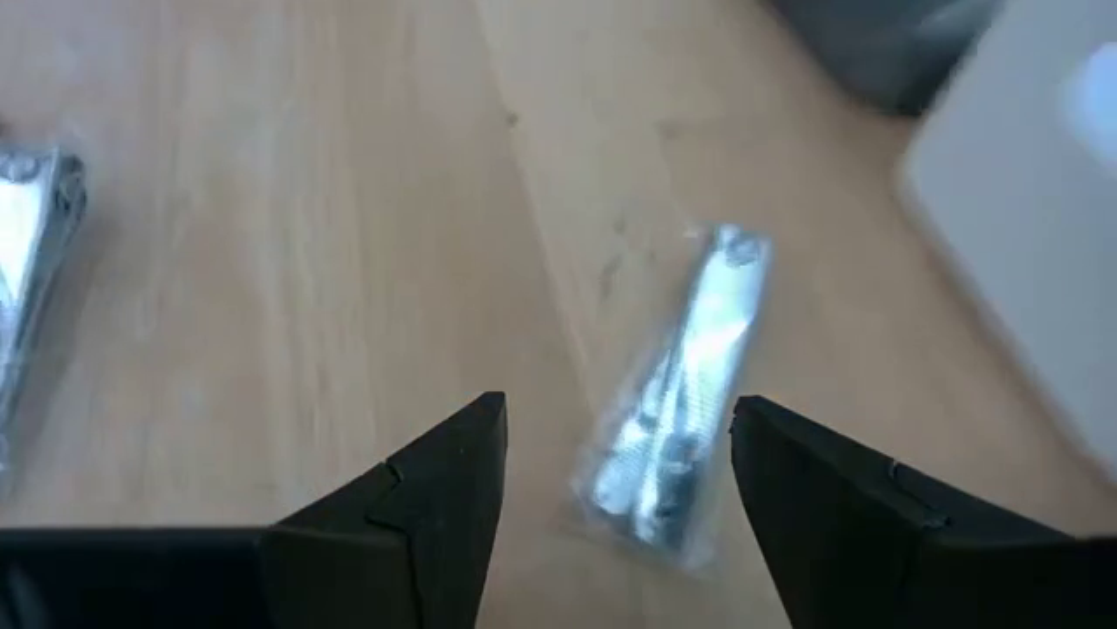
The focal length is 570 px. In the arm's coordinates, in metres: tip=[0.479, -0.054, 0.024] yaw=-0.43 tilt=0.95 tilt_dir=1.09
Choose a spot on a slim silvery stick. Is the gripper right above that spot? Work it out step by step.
Slim silvery stick: at (686, 393)
Going straight down, the gripper lands at: (602, 450)
Gap right in the picture ~ 0.020 m
Gap up in the picture ~ 0.014 m
Picture right, in the arm's axes = (cos(yaw), sin(yaw)) = (cos(-0.43), sin(-0.43)) = (0.909, -0.417)
Picture up, in the arm's axes = (-sin(yaw), cos(yaw)) = (0.417, 0.909)
Move = gap right * picture right + gap up * picture up = 0.020 * (0.909, -0.417) + 0.014 * (0.417, 0.909) = (0.024, 0.004) m
Goal = tip + move = (0.479, -0.054) + (0.024, 0.004) = (0.503, -0.050) m
Length of the move = sqrt(0.024**2 + 0.004**2) = 0.024 m
Lined up (within 0.02 m)? 0.024 >= 0.02, so no
